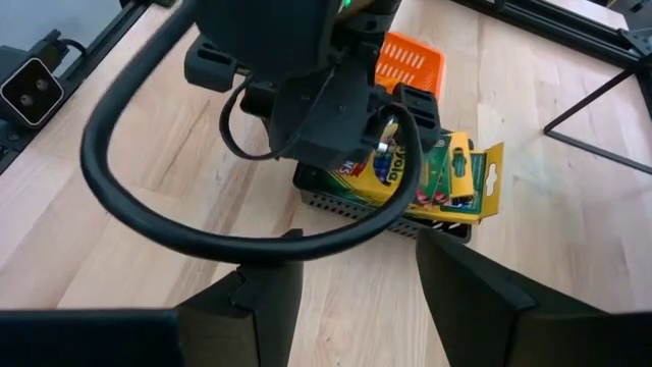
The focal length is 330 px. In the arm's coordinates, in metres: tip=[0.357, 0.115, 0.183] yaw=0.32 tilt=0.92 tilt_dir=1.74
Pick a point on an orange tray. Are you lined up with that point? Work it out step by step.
Orange tray: at (411, 62)
Going straight down, the gripper lands at: (297, 325)
Gap right in the image ≈ 0.110 m
Gap up in the image ≈ 0.277 m
Image right, in the arm's axes = (cos(yaw), sin(yaw)) = (cos(0.32), sin(0.32)) = (0.949, 0.315)
Image up, in the arm's axes = (-sin(yaw), cos(yaw)) = (-0.315, 0.949)
Move = gap right · image right + gap up · image up = 0.110 · (0.949, 0.315) + 0.277 · (-0.315, 0.949) = (0.017, 0.298) m
New position = tip + move = (0.357, 0.115) + (0.017, 0.298) = (0.374, 0.413) m
Length of the move = √(0.017² + 0.298²) = 0.298 m
Lined up (within 0.02 m)? 0.298 ≥ 0.02, so no
